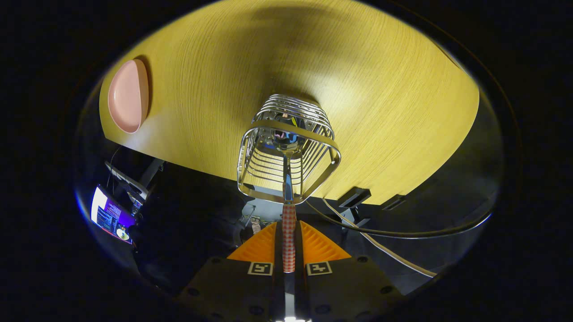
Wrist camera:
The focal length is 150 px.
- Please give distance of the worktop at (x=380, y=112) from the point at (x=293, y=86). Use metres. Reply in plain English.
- Straight-line distance, the worktop at (x=380, y=112) to the point at (x=293, y=86): 0.12 m.
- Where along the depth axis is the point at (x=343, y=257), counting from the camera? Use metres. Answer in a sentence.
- The camera depth at the point at (x=343, y=257) is 0.08 m.
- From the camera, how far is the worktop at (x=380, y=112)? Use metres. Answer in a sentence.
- The distance between the lens and the worktop at (x=380, y=112) is 0.16 m.
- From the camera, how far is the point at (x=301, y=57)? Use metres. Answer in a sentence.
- The depth of the point at (x=301, y=57) is 0.12 m.
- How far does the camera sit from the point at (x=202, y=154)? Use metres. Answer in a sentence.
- Looking through the camera, the point at (x=202, y=154) is about 0.27 m away.
